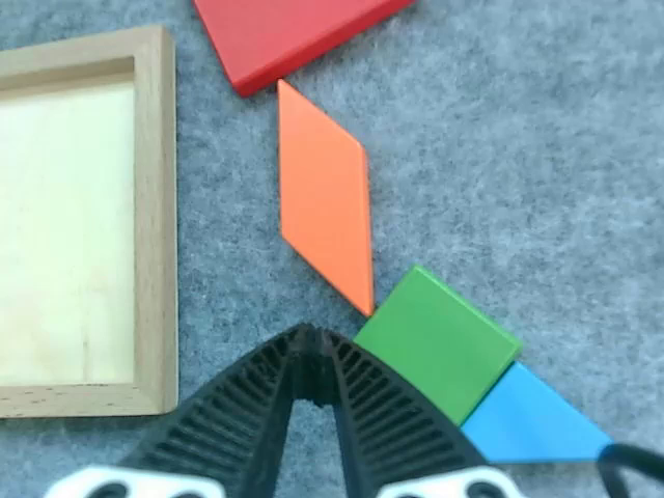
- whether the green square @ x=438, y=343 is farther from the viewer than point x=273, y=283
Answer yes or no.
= no
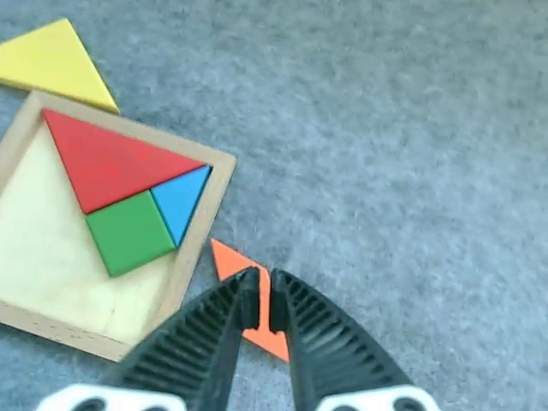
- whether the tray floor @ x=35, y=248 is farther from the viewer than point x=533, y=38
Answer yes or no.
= no
